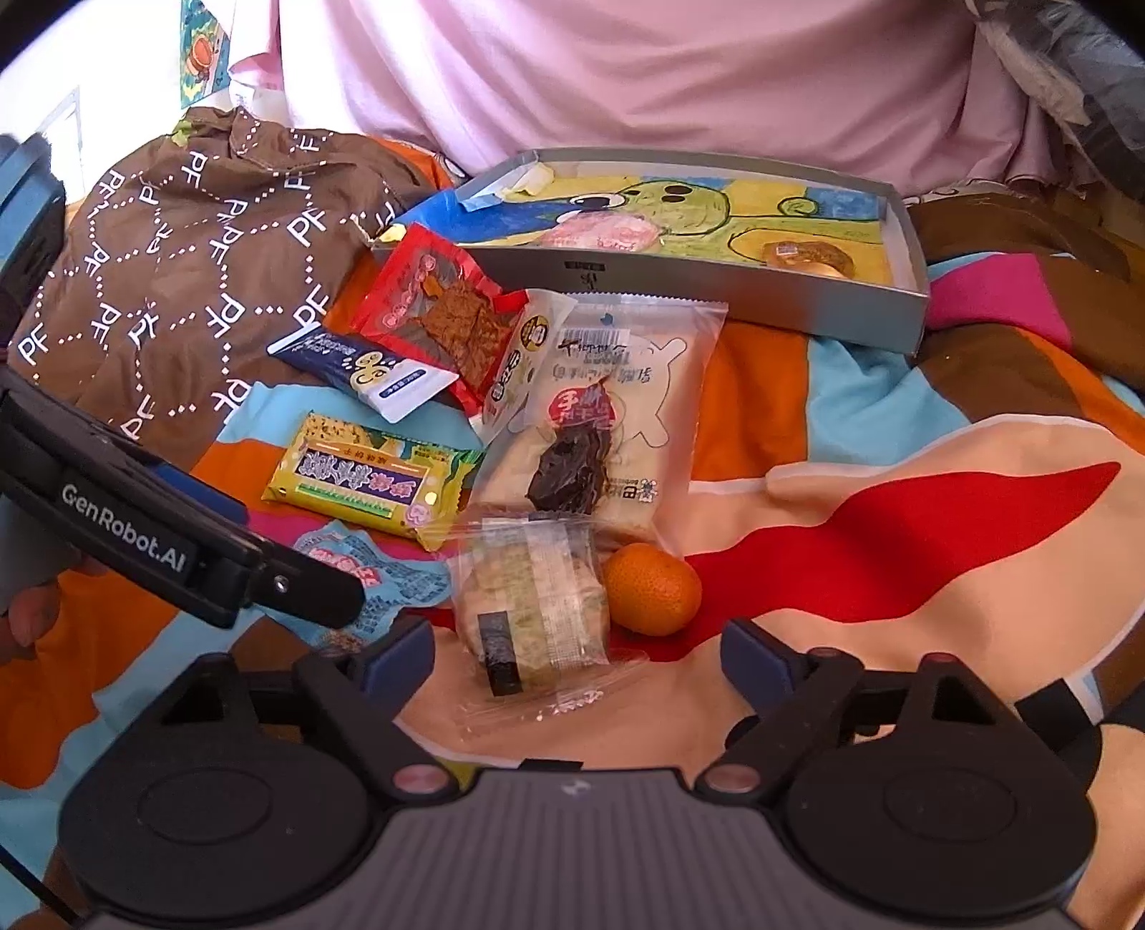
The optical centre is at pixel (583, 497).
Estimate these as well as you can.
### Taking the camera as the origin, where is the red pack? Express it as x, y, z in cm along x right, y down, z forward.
[-8.7, -11.3, 29.1]

